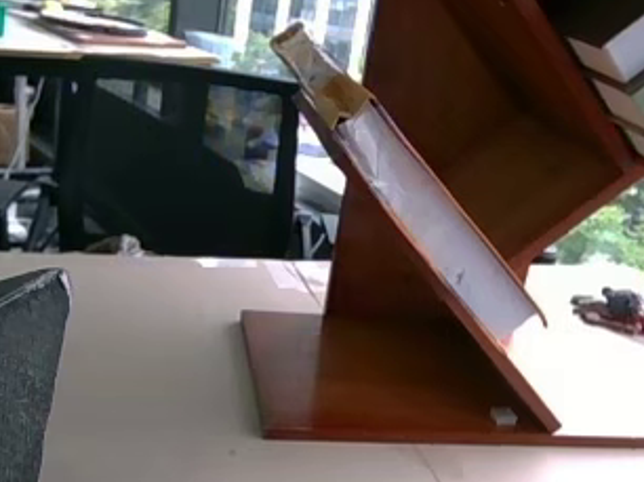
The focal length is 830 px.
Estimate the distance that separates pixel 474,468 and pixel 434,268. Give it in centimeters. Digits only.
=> 12.9
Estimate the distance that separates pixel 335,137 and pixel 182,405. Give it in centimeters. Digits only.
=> 20.7
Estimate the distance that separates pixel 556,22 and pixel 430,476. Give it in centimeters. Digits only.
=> 26.2
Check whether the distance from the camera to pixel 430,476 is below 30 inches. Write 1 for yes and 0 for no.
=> 1
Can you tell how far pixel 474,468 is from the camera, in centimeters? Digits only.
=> 49.2
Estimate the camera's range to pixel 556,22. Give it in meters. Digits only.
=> 0.445
